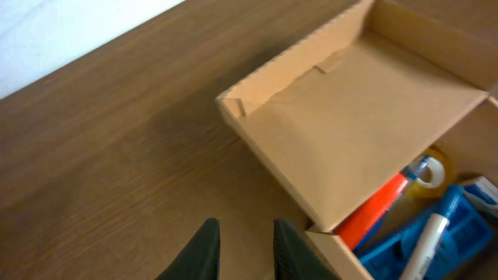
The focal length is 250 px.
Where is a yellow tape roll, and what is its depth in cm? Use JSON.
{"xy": [429, 189], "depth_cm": 28.2}
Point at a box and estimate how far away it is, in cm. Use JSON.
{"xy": [362, 97], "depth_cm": 24.3}
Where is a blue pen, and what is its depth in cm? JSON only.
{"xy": [431, 236], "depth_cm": 24.3}
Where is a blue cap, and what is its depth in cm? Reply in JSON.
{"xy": [448, 203], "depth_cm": 25.2}
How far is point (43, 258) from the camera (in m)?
0.287
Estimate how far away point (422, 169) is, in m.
0.278
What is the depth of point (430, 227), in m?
0.247
